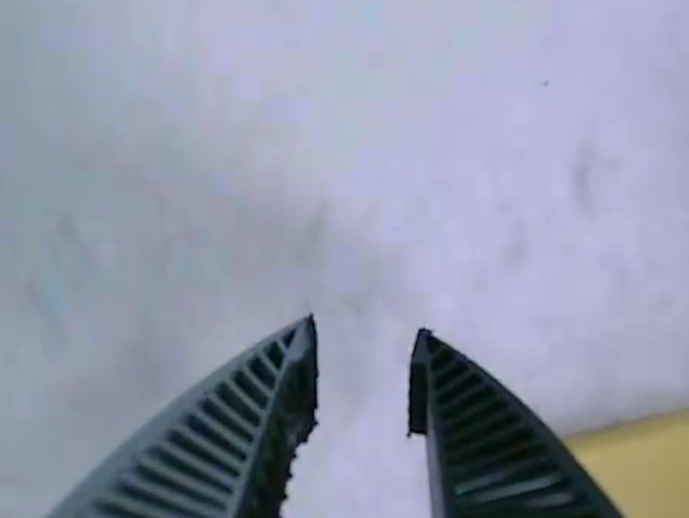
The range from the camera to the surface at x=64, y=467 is 144 mm.
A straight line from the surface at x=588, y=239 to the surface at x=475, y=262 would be 25 mm long.
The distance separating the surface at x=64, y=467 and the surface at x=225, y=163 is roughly 70 mm.
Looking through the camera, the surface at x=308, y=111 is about 145 mm away.
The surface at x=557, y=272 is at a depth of 151 mm.
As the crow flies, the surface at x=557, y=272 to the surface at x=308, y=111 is 64 mm.
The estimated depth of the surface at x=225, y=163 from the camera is 144 mm.
